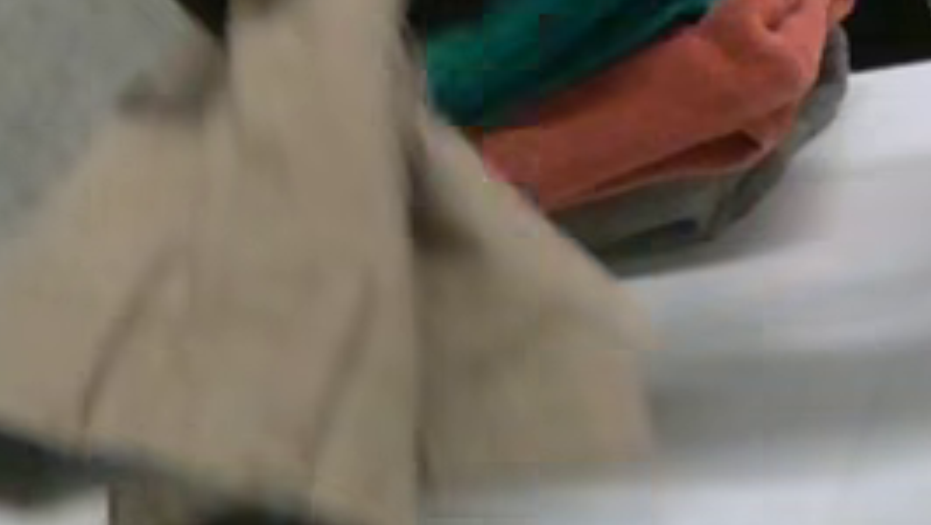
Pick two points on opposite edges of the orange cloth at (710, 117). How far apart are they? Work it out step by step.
Real span ≈ 6.4 cm
Edges: (659, 44), (746, 167)
Span in the image = √((746 − 659)² + (167 − 44)²) = 151 px
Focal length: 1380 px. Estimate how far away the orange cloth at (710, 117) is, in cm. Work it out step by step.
Distance = focal length × real span ÷ span in the image = 1380 × 6.4 ÷ 151 = 58.5 cm
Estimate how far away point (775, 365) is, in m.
0.522
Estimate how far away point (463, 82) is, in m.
0.621
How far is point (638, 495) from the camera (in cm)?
47.7
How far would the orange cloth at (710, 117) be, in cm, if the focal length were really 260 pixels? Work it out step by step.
Distance = focal length × real span ÷ span in the image = 260 × 6.4 ÷ 151 = 11.0 cm
